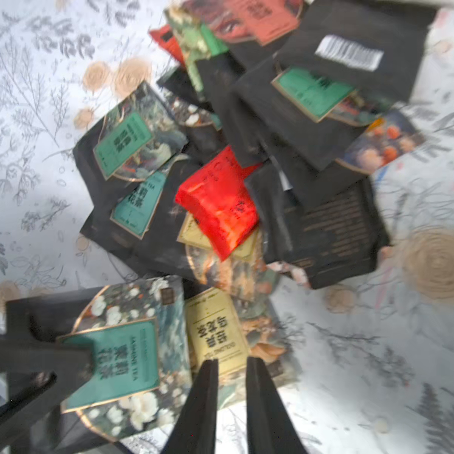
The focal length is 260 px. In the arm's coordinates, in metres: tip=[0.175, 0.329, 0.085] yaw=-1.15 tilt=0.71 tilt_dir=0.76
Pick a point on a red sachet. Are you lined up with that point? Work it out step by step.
Red sachet: pixel (213, 196)
Where the gripper would land if lowered vertically: (263, 335)
Error right in the picture ≈ -0.026 m
Error up in the picture ≈ 0.081 m
Picture right, in the arm's axes = (cos(yaw), sin(yaw)) = (cos(-1.15), sin(-1.15)) = (0.408, -0.913)
Picture up, in the arm's axes = (-sin(yaw), cos(yaw)) = (0.913, 0.408)
Move = error right * picture right + error up * picture up = -0.026 * (0.408, -0.913) + 0.081 * (0.913, 0.408) = (0.063, 0.057) m
Goal = tip + move = (0.175, 0.329) + (0.063, 0.057) = (0.238, 0.386) m
Length of the move = sqrt(0.063^2 + 0.057^2) = 0.085 m
Lined up (within 0.02 m)? 0.085 >= 0.02, so no
